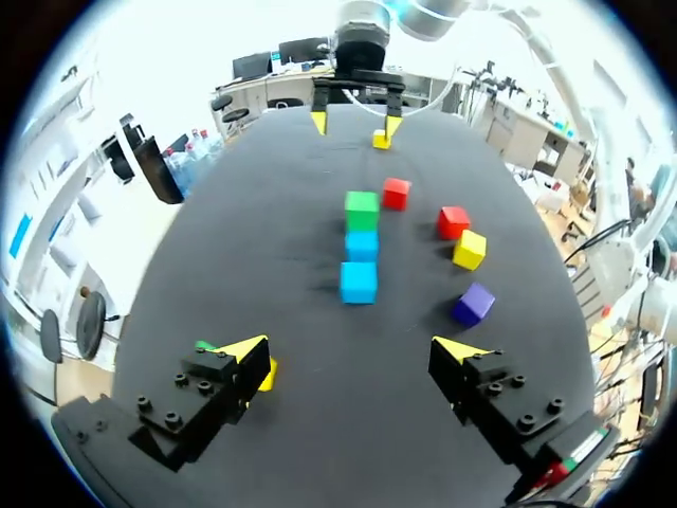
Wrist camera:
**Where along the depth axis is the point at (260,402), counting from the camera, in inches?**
Roughly 6.4 in

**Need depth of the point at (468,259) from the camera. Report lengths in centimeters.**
Roughly 23.2 cm

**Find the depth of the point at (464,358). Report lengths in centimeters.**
Roughly 7.1 cm

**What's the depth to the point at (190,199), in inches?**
Roughly 13.4 in

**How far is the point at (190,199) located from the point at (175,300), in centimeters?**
Roughly 22.2 cm

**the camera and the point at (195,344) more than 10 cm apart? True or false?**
True

